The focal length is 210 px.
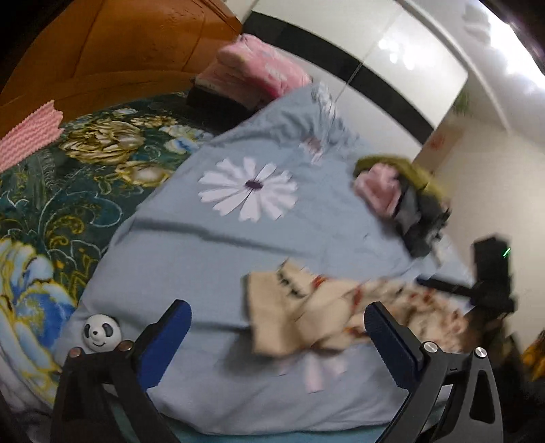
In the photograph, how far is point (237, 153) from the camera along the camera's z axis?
42.1 centimetres

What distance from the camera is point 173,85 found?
672mm

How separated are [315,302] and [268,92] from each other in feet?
1.917

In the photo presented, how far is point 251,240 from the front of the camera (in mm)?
256

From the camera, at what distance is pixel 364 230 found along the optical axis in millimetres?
499

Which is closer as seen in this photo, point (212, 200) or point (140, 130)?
point (212, 200)

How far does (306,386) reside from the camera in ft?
0.515

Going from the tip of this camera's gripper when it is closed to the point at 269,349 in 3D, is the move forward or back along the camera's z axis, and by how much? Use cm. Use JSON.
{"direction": "forward", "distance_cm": 2.6}

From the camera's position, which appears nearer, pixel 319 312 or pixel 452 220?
pixel 319 312

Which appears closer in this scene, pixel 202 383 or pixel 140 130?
pixel 202 383

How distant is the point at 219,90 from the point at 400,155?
193.6cm

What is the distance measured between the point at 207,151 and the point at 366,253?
0.388 m

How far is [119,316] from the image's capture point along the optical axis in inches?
4.54

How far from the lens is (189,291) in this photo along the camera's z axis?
16.7cm

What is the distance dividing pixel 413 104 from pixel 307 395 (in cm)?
230.4

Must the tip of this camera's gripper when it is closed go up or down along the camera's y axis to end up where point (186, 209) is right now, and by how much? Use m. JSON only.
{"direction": "up", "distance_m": 0.073}

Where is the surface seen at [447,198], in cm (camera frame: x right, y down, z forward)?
(67.8, -16.4, 61.7)

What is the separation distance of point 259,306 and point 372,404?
0.180 m

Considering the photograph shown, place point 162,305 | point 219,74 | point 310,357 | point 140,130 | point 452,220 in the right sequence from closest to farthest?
1. point 162,305
2. point 310,357
3. point 140,130
4. point 219,74
5. point 452,220

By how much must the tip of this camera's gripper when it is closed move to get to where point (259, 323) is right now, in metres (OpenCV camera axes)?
(-0.015, 0.037, 0.039)

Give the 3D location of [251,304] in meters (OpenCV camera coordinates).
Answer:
(-0.022, 0.058, 0.182)

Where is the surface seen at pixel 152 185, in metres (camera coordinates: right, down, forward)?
(-0.203, -0.089, 0.291)

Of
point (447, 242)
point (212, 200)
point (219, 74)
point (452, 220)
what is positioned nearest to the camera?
point (212, 200)

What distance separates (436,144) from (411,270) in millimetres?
3506

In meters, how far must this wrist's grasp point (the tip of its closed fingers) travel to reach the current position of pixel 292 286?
0.089

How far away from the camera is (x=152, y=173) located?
309 millimetres

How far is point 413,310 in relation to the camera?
29.6cm
